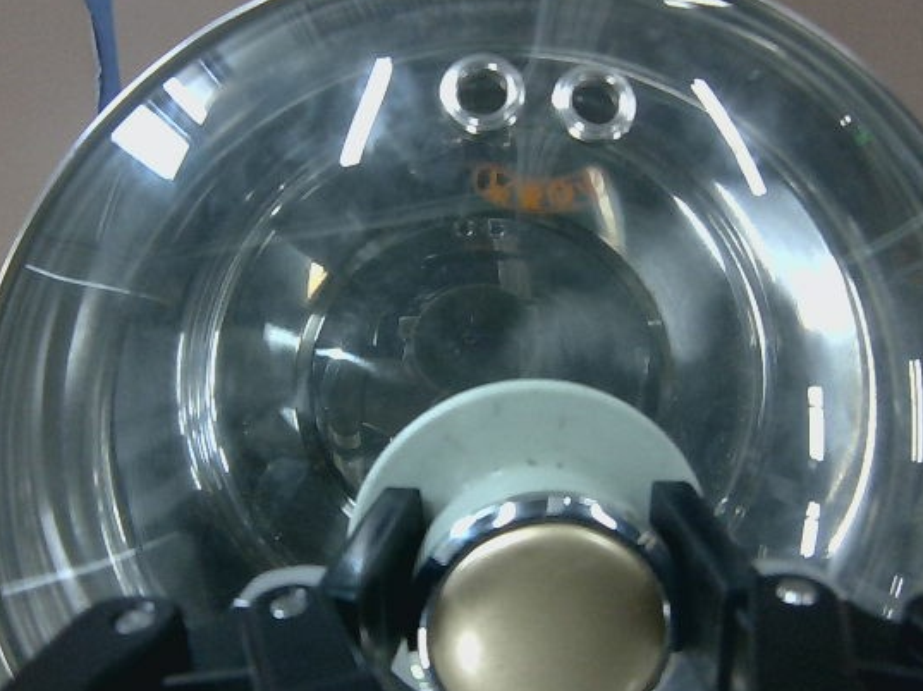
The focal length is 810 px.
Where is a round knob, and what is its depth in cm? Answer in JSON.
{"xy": [547, 623], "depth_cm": 12.4}
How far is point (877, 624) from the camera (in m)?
0.109
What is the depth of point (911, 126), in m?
0.168
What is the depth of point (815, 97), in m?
0.172
